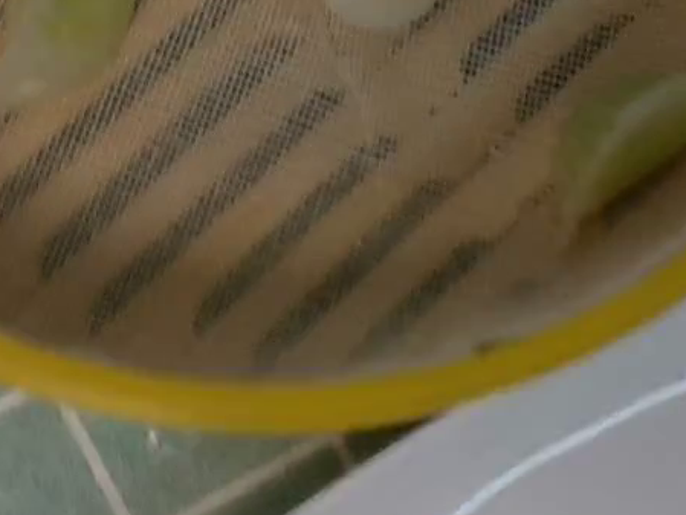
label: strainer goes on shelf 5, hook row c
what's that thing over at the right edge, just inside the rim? it's a pale green piece of something, maybe a cut fruit or vegetable.
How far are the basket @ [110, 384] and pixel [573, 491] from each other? 107 millimetres
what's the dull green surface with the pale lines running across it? it looks like a tiled surface with light grout lines.
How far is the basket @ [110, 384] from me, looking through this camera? 222 millimetres
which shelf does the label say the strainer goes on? the label says it goes on shelf 5.
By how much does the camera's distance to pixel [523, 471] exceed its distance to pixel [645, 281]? 43 millimetres
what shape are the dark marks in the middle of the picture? they're long, narrow slanted stripes.
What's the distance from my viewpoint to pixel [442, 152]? 271 millimetres
